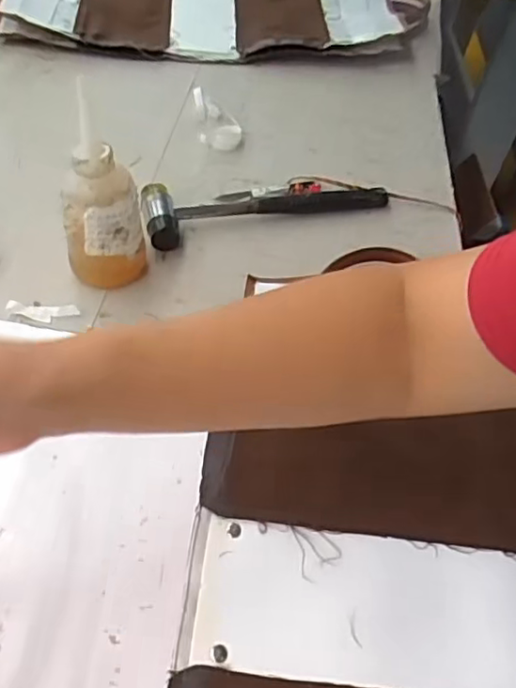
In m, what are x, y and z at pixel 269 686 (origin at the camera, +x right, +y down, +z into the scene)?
(0.006, 0.188, 0.332)

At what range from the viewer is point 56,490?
1.308 ft

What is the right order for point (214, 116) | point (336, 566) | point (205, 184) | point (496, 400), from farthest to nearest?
1. point (214, 116)
2. point (205, 184)
3. point (336, 566)
4. point (496, 400)

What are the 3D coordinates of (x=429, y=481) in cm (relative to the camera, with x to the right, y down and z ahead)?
(11.4, 9.3, 41.5)

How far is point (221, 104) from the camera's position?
28.23 inches

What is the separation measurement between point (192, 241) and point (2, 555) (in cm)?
32.2

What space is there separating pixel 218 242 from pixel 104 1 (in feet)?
1.745

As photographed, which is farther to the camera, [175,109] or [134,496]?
[175,109]

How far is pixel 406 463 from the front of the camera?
42.1 cm

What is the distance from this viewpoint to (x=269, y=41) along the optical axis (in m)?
0.793

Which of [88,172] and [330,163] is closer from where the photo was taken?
[88,172]

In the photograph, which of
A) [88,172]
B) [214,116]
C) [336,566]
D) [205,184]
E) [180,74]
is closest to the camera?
[336,566]

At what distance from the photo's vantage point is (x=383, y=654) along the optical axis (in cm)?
34.7

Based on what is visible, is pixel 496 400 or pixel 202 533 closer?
pixel 496 400

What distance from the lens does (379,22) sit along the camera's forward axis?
32.41 inches

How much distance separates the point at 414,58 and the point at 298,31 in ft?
0.502

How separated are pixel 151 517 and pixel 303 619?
0.373ft

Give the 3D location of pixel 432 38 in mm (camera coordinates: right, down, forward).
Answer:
(231, -407, 831)

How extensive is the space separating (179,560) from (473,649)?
0.178 metres

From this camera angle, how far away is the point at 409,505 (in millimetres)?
405

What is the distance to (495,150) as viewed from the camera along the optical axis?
1593mm

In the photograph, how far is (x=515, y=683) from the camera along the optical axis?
0.343m

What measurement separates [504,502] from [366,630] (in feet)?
0.425
